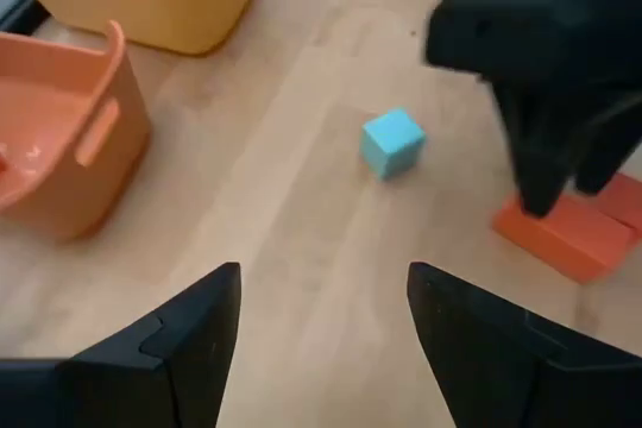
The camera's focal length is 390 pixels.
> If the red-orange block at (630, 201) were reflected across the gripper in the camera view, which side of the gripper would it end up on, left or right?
Left
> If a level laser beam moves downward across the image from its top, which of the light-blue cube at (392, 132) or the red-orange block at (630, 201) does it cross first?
The light-blue cube
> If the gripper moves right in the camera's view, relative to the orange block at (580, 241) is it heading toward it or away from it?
Toward it
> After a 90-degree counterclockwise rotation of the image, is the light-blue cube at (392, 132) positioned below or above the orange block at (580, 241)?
Below
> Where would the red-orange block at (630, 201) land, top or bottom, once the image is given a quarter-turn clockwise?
Bottom
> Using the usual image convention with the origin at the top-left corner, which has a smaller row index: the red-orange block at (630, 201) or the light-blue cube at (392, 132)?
The light-blue cube
